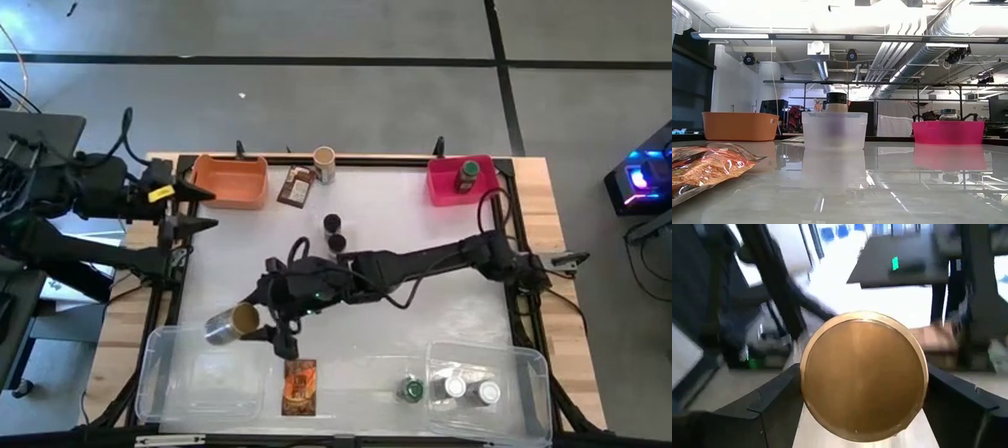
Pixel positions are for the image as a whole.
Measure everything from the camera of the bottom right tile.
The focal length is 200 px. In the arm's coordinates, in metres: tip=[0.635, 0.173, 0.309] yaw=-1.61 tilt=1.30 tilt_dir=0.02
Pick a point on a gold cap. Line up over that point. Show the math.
Gold cap: pixel (865, 376)
Spot straight below the gripper: (862, 370)
Offset right in the image ≈ 0.002 m
Offset up in the image ≈ -0.013 m
Image right, in the arm's axes = (cos(yaw), sin(yaw)) = (cos(-1.61), sin(-1.61)) = (-0.039, -0.999)
Image up, in the arm's axes = (-sin(yaw), cos(yaw)) = (0.999, -0.039)
Move = offset right × image right + offset up × image up = 0.002 × (-0.039, -0.999) + (-0.013) × (0.999, -0.039) = (-0.013, -0.001) m
Goal = tip + move = (0.635, 0.173) + (-0.013, -0.001) = (0.622, 0.172) m
Length of the move = √((-0.013)² + (-0.001)²) = 0.013 m
Lined up to begin with (within 0.02 m)? 0.013 < 0.02, so yes
